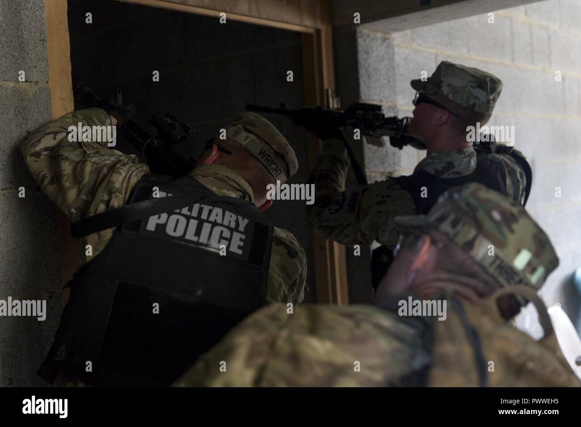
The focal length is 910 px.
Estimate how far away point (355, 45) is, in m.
3.081
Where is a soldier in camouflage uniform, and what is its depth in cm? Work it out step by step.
Location: (124, 173)
Opposite edges: (28, 166), (300, 245)
Apparent size = √((300 - 28)² + (245 - 166)²) = 283 px
Physical size ≈ 67.3 cm
Distance = focal length × physical size / apparent size = 910 × 67.3 / 283 = 216.4 cm
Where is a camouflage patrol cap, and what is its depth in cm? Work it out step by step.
Location: (488, 229)
Opposite edges: (435, 204), (555, 267)
Apparent size = √((555 - 435)² + (267 - 204)²) = 136 px
Physical size ≈ 20.2 cm
Distance = focal length × physical size / apparent size = 910 × 20.2 / 136 = 135.2 cm
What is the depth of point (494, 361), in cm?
128.8
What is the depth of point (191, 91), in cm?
346.5
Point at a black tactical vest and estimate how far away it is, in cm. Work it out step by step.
Location: (162, 288)
Opposite edges: (51, 382), (253, 206)
Apparent size = √((253 - 51)² + (382 - 206)²) = 268 px
Physical size ≈ 58.0 cm
Distance = focal length × physical size / apparent size = 910 × 58.0 / 268 = 196.9 cm
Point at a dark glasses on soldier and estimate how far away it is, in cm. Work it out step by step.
Location: (430, 102)
Opposite edges: (414, 96), (457, 114)
Apparent size = √((457 - 414)² + (114 - 96)²) = 47 px
Physical size ≈ 14.3 cm
Distance = focal length × physical size / apparent size = 910 × 14.3 / 47 = 276.9 cm
